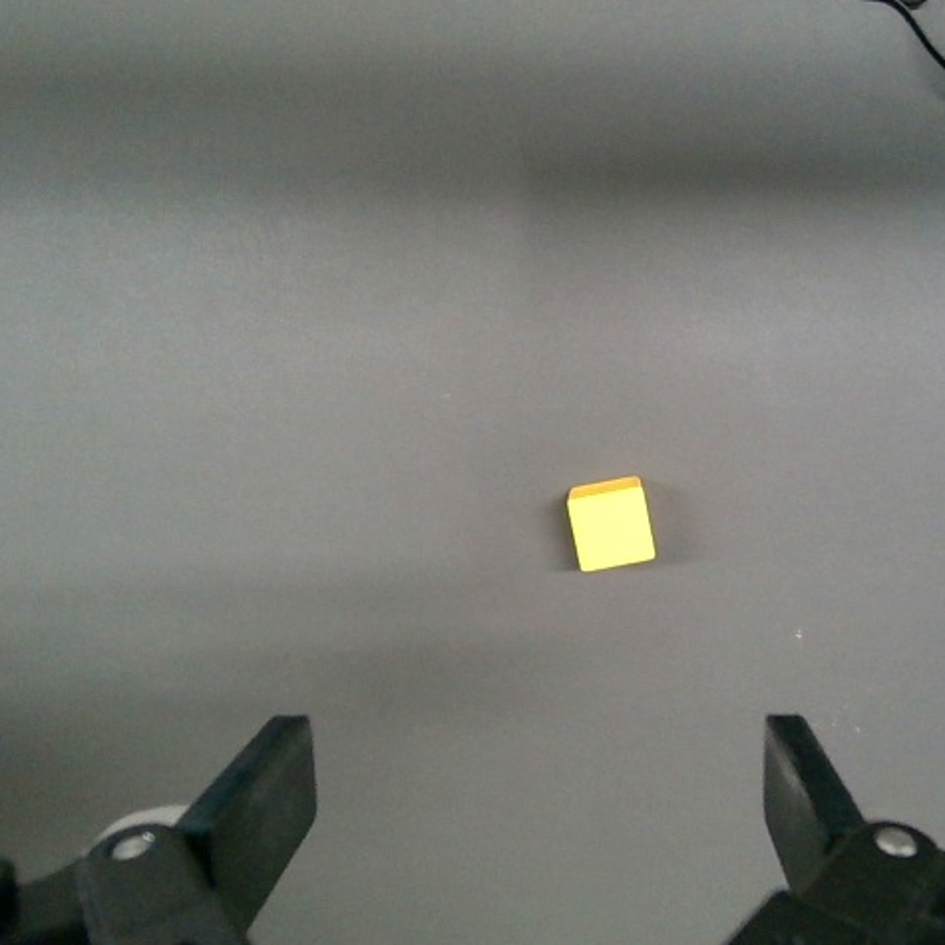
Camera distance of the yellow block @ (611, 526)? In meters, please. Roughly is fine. 0.51
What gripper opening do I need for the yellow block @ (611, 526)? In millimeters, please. 49
